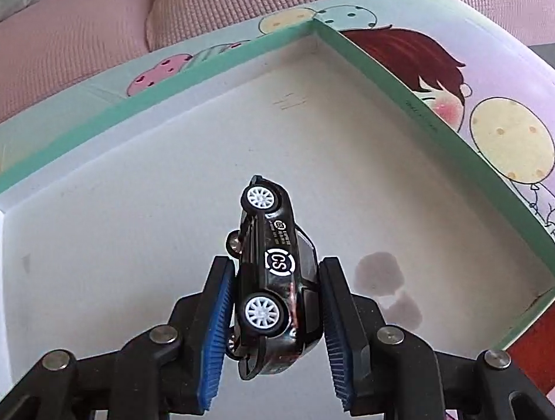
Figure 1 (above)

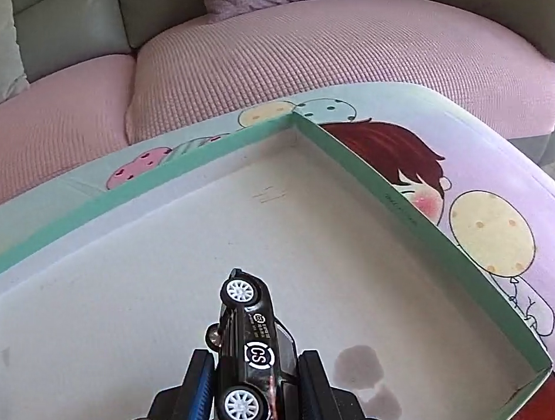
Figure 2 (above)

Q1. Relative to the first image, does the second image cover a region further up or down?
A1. up

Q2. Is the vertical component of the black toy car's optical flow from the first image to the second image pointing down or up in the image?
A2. down

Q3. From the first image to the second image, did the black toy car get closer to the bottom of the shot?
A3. yes

